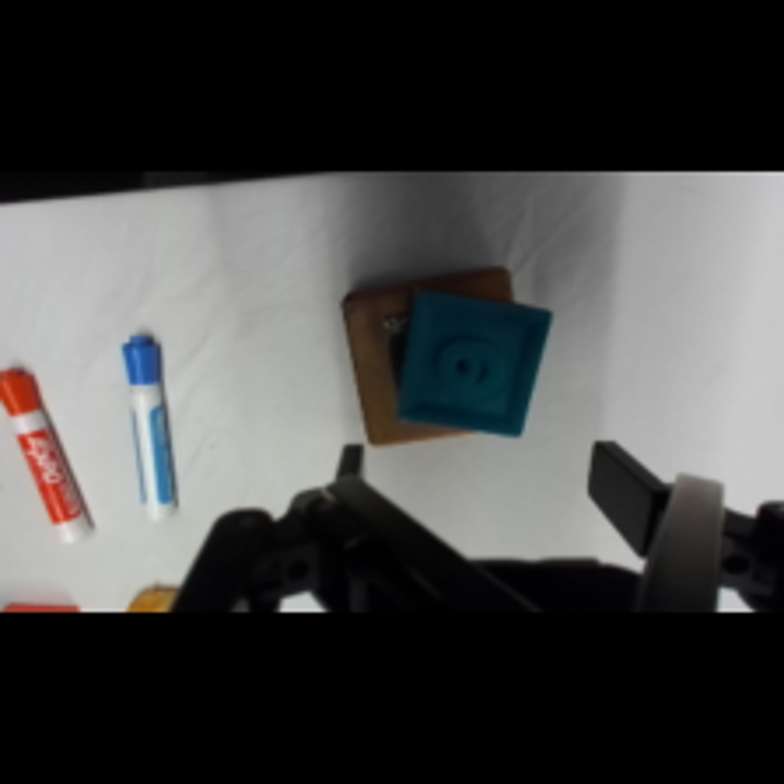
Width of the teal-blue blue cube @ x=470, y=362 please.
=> 6.4 centimetres
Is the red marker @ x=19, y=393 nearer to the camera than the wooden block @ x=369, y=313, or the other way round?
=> The wooden block
